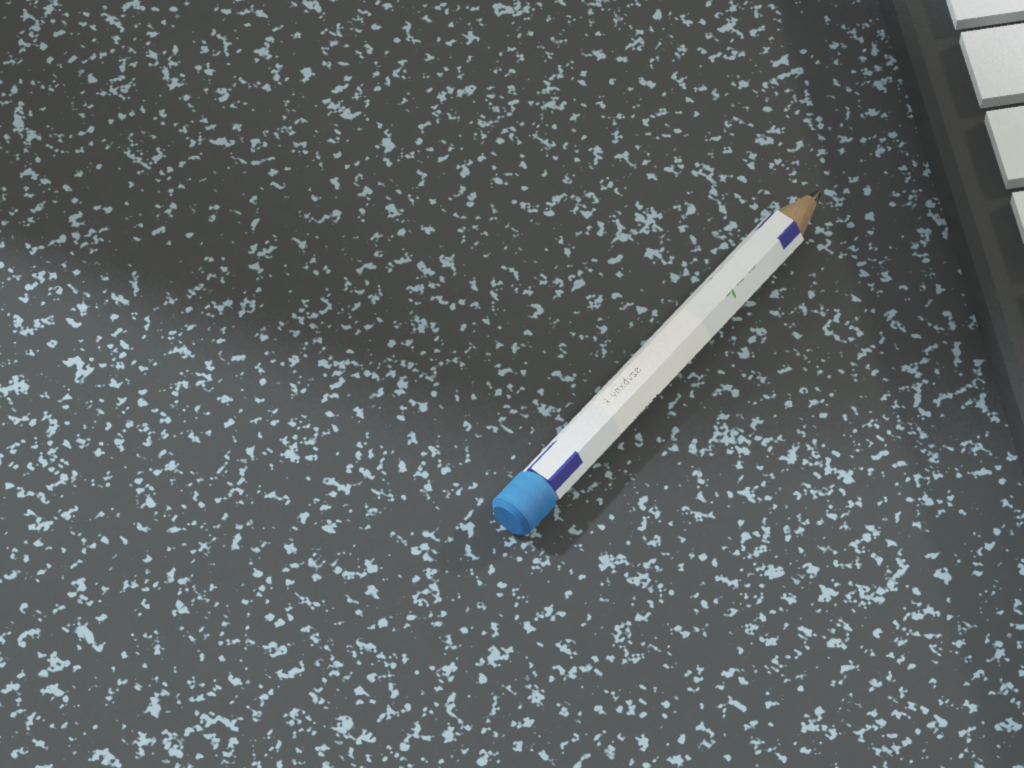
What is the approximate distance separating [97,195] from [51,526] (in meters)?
0.07

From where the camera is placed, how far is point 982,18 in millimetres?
722

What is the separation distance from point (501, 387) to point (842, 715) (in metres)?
0.09

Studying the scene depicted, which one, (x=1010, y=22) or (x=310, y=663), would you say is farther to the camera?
(x=1010, y=22)

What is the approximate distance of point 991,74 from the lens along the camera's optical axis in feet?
2.34

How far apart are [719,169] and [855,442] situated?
0.214 feet

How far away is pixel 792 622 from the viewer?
66.9 cm

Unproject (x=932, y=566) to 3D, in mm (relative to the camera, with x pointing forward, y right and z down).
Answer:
(675, 75, 32)

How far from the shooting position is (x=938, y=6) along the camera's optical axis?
0.73 meters

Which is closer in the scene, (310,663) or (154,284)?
(310,663)

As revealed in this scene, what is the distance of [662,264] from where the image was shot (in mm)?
710

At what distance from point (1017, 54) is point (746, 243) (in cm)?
6.5

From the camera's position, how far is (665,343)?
691mm

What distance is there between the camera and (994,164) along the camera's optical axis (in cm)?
70.6

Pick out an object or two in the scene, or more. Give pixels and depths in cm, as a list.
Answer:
- pencil (652, 368): 68.8 cm

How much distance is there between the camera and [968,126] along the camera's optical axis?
0.71 meters

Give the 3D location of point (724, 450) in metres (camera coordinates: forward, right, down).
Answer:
(0.688, 0.038, 0.012)
